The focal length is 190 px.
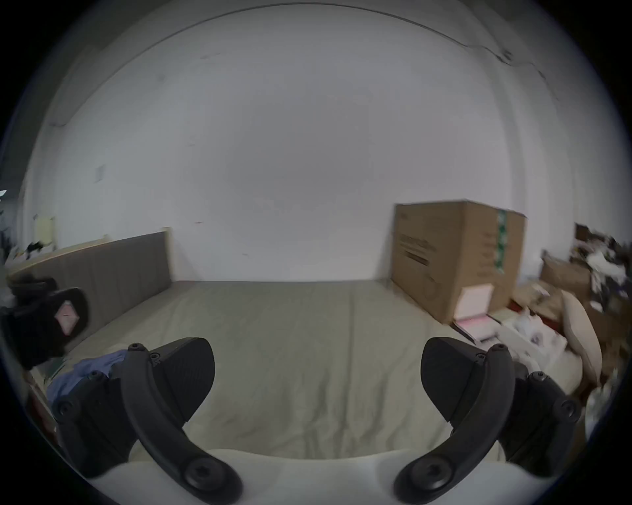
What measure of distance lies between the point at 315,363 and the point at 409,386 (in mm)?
264

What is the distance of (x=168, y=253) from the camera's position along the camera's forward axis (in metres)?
1.027

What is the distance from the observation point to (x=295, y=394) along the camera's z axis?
36.4 centimetres

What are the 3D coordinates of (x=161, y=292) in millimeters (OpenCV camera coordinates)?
(-997, 258, 919)

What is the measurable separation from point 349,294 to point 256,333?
1.693ft

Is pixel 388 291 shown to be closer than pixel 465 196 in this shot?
Yes

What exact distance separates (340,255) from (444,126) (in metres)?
1.254

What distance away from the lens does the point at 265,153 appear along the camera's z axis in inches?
39.13

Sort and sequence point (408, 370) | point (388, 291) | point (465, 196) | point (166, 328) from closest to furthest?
point (408, 370)
point (166, 328)
point (388, 291)
point (465, 196)

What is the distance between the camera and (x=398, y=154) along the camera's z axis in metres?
1.008

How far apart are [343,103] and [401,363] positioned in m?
1.367

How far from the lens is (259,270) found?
44.32 inches

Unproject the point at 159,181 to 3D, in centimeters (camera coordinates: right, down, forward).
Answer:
(-113.2, -51.9, 97.4)

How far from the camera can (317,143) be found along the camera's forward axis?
99.2cm

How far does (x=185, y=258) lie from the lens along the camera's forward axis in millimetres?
1084

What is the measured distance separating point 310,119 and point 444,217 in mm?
932

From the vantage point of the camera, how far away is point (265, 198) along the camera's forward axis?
1048mm

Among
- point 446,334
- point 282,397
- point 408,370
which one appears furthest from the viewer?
point 446,334

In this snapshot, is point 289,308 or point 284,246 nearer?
point 289,308

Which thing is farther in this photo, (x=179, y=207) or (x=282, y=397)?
(x=179, y=207)

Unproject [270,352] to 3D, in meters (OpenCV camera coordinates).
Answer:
(-0.142, 0.314, 0.522)

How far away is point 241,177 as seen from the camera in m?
1.016

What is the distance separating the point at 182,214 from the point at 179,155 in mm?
436
